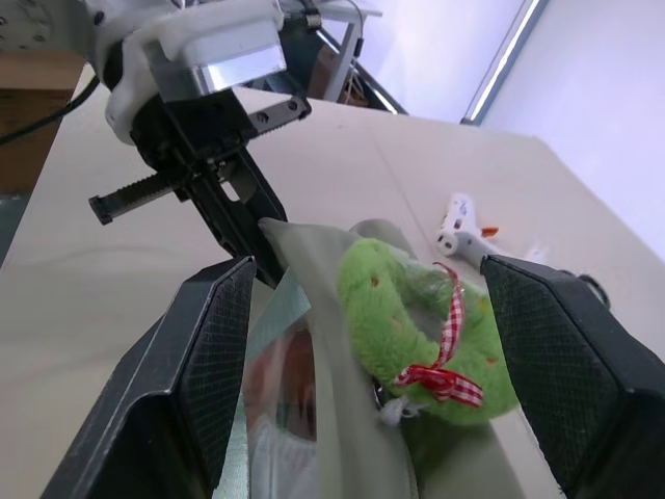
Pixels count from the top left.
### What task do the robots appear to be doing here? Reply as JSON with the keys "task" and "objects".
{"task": "handling a bag and a plush item, possibly packing or unpacking it", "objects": ["bag with a clear window", "green plush item"]}

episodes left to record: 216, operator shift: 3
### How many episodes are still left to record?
There are 216 episodes left to record.

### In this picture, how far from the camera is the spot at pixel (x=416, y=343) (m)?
0.134

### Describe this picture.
A wrist camera view shows a green plush item with a red checked ribbon between two black gripper fingers, beside a pale bag with a clear window that another robot arm's gripper is touching on a light-coloured table.

